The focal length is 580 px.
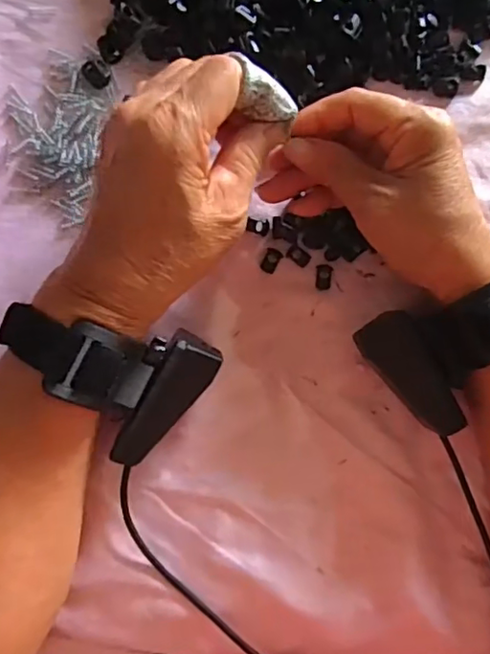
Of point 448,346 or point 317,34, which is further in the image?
point 317,34

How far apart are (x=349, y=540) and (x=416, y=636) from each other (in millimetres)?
60

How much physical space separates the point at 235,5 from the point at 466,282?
20.9cm

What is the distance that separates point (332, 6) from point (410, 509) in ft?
0.961

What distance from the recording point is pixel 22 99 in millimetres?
346

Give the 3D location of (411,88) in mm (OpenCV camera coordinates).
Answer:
(103, -147, 341)

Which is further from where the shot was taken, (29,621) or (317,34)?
(317,34)

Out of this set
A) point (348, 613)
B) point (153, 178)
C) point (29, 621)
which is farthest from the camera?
point (348, 613)

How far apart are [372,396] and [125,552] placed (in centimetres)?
15.8

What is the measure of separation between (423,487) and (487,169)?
7.69 inches

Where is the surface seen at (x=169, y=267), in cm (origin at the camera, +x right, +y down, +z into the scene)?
(-3.3, -2.7, 26.2)

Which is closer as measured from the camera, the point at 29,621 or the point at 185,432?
the point at 29,621

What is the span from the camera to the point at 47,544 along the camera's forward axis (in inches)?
10.99

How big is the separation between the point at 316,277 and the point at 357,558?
158 mm

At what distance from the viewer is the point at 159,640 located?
328 millimetres

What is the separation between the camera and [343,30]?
32.8cm

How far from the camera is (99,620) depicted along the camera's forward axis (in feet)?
1.077

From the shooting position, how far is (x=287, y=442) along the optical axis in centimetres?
33.0

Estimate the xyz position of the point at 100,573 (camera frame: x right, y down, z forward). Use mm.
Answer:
(-75, 130, 324)

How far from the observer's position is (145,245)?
257 mm

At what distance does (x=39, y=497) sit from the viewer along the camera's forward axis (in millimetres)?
272

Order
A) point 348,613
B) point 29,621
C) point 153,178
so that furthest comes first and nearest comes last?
point 348,613
point 29,621
point 153,178

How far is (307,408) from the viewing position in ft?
1.086
